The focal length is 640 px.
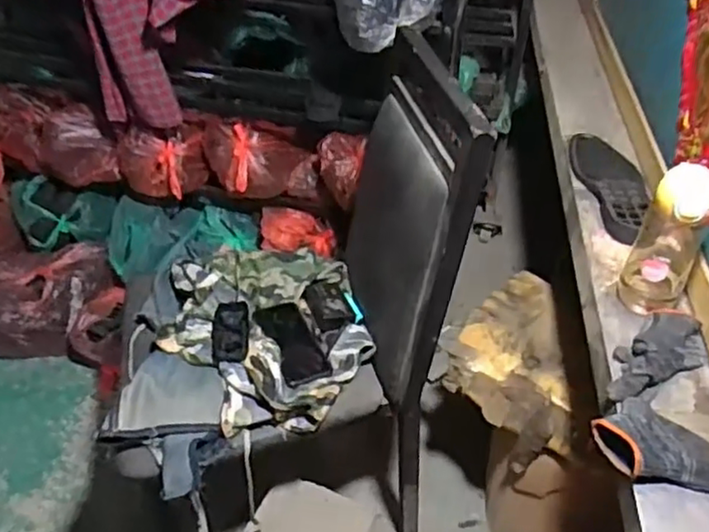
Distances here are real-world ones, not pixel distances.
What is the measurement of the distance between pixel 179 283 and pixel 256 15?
0.810m

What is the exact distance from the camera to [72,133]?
1.607 metres

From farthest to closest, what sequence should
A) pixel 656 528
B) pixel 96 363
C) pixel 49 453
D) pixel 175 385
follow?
pixel 96 363, pixel 49 453, pixel 175 385, pixel 656 528

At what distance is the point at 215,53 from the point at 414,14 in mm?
694

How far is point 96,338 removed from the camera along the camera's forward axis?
1566 millimetres

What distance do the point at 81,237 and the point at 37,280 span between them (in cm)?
19.9

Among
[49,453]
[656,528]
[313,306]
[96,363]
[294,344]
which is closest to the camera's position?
[656,528]

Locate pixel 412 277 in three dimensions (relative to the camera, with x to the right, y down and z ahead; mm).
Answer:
(83, 17, 922)

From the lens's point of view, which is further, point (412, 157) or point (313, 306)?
point (313, 306)

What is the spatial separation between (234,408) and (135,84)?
0.788 metres

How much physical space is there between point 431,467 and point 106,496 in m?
0.691

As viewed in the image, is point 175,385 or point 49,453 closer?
point 175,385

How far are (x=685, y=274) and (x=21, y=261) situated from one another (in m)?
1.596

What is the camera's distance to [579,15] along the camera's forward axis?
1.601m

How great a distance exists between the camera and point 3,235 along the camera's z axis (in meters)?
1.830

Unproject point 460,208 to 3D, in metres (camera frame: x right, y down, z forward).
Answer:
(0.136, -0.073, 0.813)

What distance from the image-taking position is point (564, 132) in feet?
3.893

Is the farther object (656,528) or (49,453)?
(49,453)

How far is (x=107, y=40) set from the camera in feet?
4.423

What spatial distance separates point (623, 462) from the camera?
0.629 meters

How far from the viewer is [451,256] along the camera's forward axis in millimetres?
859

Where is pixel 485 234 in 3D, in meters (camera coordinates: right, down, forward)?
(0.431, -0.104, 2.089)

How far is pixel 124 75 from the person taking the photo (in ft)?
4.525
